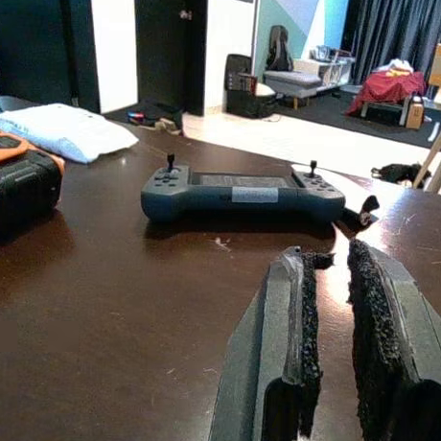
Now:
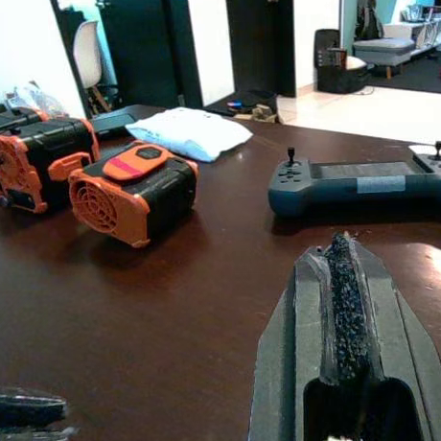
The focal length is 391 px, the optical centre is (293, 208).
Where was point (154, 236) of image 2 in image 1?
[0, 233]
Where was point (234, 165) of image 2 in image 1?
[114, 169]
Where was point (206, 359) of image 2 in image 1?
[39, 360]
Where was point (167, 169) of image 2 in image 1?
[24, 161]
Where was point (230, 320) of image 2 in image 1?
[76, 321]
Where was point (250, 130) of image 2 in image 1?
[136, 136]
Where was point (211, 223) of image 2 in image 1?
[75, 224]
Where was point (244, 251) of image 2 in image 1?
[108, 253]
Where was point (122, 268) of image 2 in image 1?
out of view
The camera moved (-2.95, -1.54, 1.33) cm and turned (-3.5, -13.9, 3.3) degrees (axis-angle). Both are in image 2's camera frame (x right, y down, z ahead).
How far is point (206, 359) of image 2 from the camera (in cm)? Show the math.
In image 1: (39, 360)
Lens distortion: small
Without the rotation = (39, 360) rotated by (3.5, 13.9, -3.3) degrees = (168, 328)
Disparity in x = 168 - 206 = -38 px
Pixels from centre = 168 - 293 = -125 px
Depth = (focal length * move right - pixels from centre * move ahead) / disparity = (391 * (-2.95) - (-125) * 1.33) / (-38) = (-1153.45 - (-166.25)) / (-38) = -987.2 / (-38) = 26.0 cm
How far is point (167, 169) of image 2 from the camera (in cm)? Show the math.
In image 1: (24, 161)
Lens distortion: small
Without the rotation = (24, 161) rotated by (3.5, 13.9, -3.3) degrees = (142, 155)
Disparity in x = 142 - 167 = -25 px
Pixels from centre = 142 - 293 = -151 px
Depth = (focal length * move right - pixels from centre * move ahead) / disparity = (391 * (-2.95) - (-151) * 1.33) / (-25) = (-1153.45 - (-200.83)) / (-25) = -952.62 / (-25) = 38.1 cm
